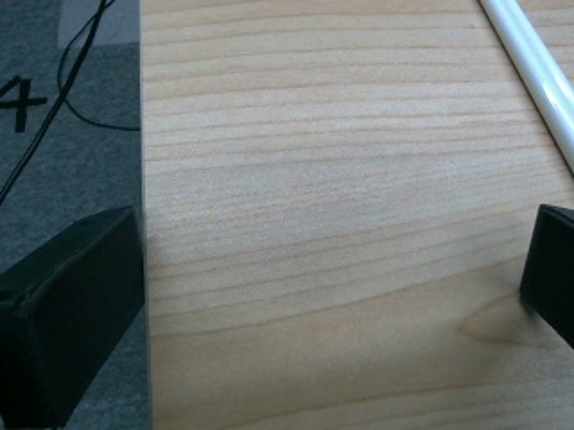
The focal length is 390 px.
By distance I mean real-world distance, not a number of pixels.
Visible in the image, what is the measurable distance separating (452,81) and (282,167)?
0.062 meters

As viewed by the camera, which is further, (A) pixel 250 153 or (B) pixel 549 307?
(A) pixel 250 153

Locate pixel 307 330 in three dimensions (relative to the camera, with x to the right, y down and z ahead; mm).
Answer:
(5, 27, 89)

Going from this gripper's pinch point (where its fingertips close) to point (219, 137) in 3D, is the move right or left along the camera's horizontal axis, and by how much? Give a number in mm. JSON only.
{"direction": "left", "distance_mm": 32}

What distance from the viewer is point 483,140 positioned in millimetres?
111

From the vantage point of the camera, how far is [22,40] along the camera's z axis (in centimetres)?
102.5

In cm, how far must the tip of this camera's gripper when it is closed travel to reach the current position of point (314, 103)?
4.1

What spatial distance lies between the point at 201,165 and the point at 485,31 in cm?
10.5

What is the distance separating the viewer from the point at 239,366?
3.38 inches

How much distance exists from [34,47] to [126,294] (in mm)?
1207

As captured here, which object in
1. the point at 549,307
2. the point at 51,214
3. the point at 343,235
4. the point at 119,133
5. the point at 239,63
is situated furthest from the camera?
the point at 119,133

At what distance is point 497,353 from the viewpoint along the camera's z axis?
8.8 centimetres

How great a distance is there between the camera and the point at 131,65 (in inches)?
39.61

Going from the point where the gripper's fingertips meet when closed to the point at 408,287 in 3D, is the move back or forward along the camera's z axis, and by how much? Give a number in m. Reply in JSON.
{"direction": "back", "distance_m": 0.019}

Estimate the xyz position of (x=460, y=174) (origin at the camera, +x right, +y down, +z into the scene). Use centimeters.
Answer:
(4.8, -1.1, 10.7)

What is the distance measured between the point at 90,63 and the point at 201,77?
1065 mm

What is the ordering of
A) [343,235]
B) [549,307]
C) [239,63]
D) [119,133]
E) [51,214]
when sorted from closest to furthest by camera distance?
[549,307] → [343,235] → [239,63] → [51,214] → [119,133]

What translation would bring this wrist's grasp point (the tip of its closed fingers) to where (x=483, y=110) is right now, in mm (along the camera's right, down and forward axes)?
(46, -39, 3)

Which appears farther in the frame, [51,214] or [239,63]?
[51,214]

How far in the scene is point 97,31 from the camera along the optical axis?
1.047 metres

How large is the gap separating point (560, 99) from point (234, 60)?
9.8cm

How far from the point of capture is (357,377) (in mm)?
86

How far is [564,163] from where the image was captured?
11.0 centimetres

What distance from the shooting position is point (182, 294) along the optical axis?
0.092 meters

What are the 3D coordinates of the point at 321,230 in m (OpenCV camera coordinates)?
(0.009, 0.004, 0.099)

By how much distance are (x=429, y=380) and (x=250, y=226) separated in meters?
0.055

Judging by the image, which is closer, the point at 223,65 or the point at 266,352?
the point at 266,352
